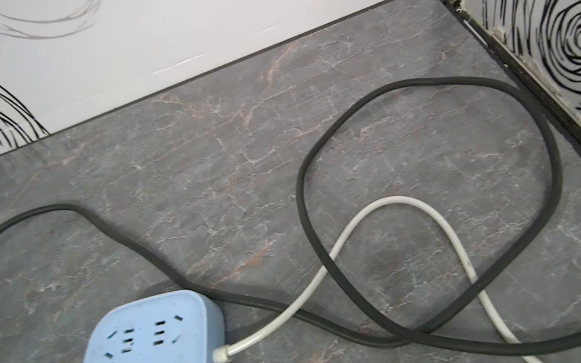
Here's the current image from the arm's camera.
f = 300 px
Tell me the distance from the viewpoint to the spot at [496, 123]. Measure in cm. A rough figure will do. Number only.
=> 26
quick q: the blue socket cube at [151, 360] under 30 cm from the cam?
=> yes
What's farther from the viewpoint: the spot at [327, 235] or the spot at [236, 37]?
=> spot at [236, 37]
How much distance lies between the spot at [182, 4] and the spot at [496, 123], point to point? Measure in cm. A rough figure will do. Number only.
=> 39
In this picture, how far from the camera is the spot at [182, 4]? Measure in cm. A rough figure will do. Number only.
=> 42
